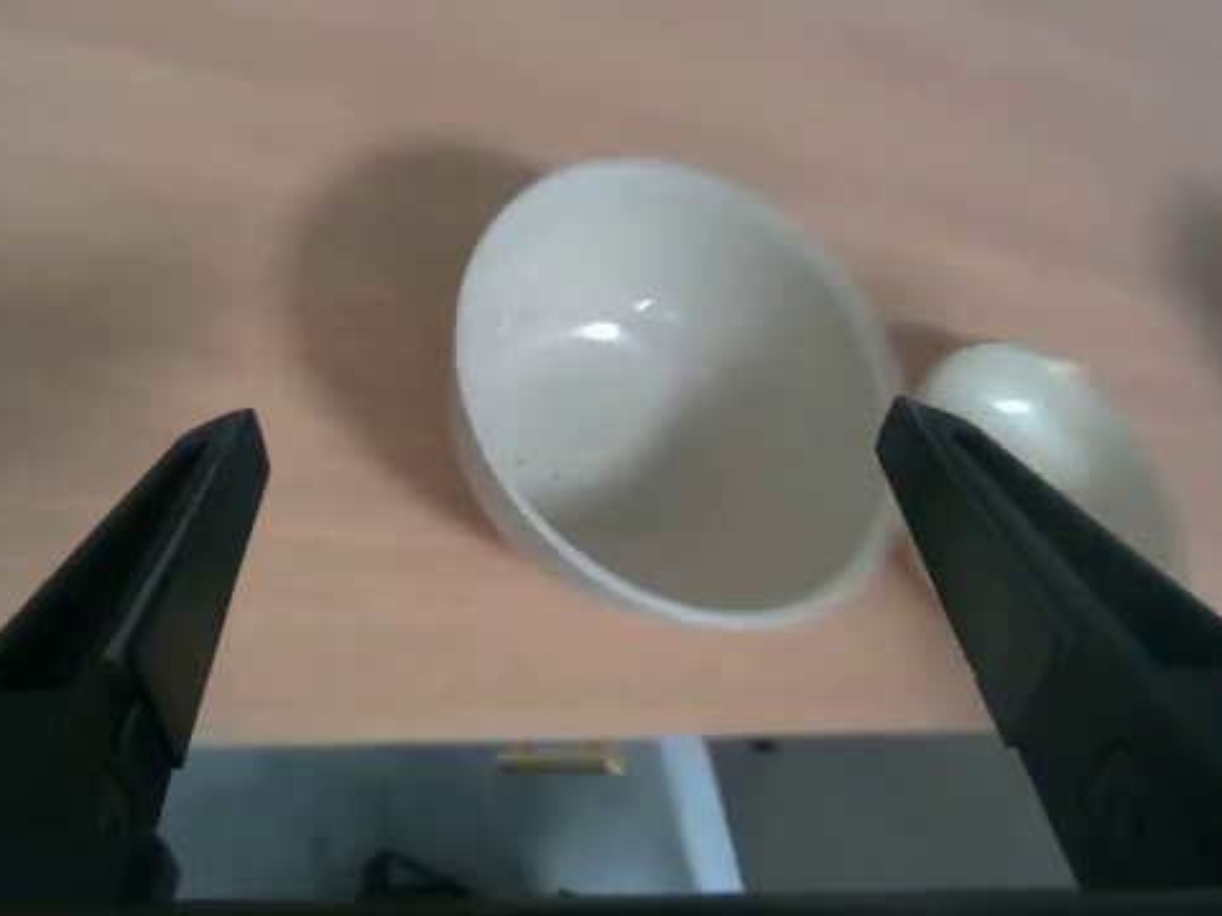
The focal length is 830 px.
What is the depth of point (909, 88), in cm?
42.8
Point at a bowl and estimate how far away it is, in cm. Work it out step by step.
Position in the image: (1024, 394)
Edges: (957, 352), (1167, 501)
Apparent size = √((1167 - 957)² + (501 - 352)²) = 257 px
Actual size ≈ 10.7 cm
Distance = focal length · actual size / apparent size = 830 · 10.7 / 257 = 34.6 cm
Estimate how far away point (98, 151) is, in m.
0.252
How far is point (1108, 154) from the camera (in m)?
0.480
